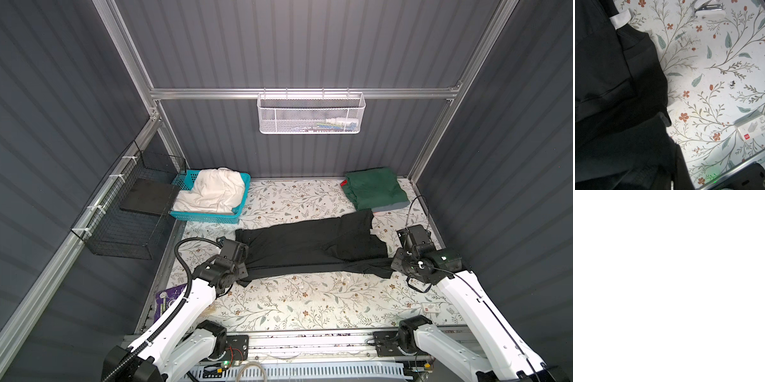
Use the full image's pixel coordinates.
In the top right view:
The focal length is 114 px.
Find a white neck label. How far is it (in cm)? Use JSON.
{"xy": [620, 19], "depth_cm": 24.6}
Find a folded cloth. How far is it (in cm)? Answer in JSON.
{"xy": [586, 91], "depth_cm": 24.1}
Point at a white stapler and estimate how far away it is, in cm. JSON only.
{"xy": [709, 11], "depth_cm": 21.7}
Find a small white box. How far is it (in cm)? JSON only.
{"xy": [752, 127], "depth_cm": 22.1}
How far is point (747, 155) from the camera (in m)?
0.236
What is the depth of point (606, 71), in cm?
23.8
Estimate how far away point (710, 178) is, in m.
0.240
